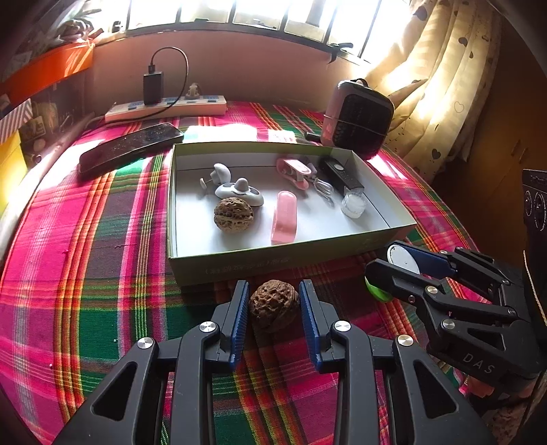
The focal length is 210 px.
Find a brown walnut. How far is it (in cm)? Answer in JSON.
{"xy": [274, 310], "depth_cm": 10.4}
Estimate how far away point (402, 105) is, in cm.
49.7
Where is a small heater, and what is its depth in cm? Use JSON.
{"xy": [359, 118], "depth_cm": 28.6}
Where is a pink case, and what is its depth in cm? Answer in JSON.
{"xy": [284, 217], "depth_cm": 17.1}
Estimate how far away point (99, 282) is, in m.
0.12
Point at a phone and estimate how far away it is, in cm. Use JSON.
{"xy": [132, 147], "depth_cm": 22.0}
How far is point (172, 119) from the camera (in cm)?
32.6
